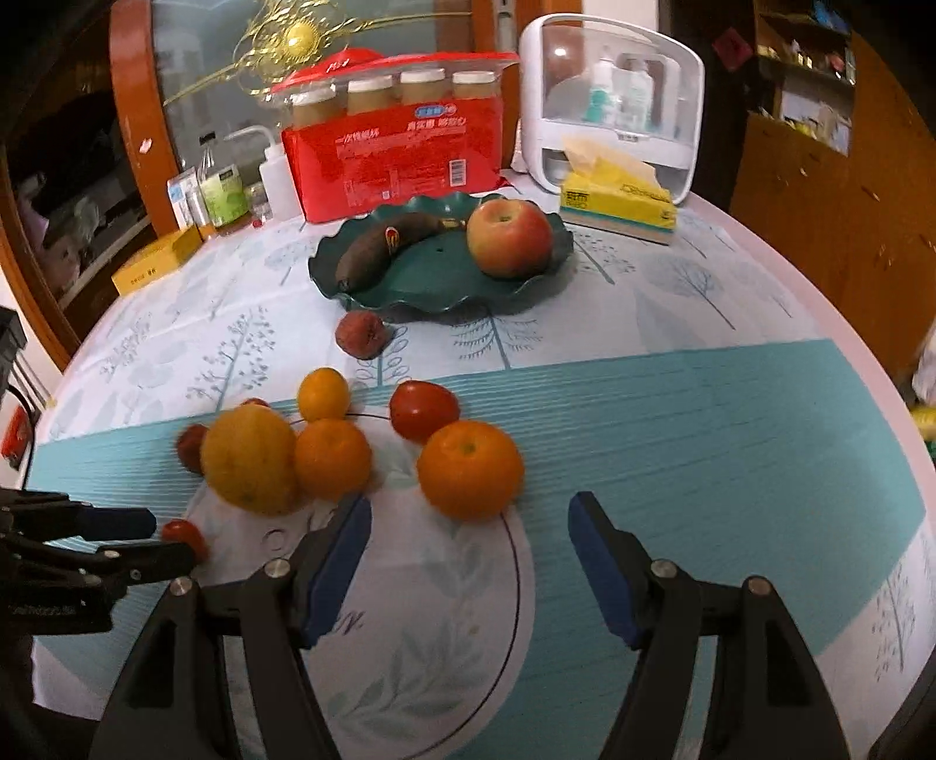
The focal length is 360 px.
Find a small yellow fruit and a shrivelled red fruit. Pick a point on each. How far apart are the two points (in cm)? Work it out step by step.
Small yellow fruit: at (323, 393), depth ≈ 18.3 cm
Shrivelled red fruit: at (360, 334), depth ≈ 21.9 cm
Offset across the image ≈ 4.0 cm
Depth offset = 21.9 - 18.3 = 3.6 cm
Straight-line distance = √(offset across the image² + depth offset²) = √(4.0² + 3.6²) = 5.4 cm
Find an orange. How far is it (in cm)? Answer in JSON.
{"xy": [471, 471], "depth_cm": 14.2}
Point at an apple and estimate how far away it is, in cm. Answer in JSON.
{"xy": [509, 237], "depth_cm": 24.3}
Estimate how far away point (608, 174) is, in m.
0.32
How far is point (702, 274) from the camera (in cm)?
30.1
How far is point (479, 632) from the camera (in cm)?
12.8
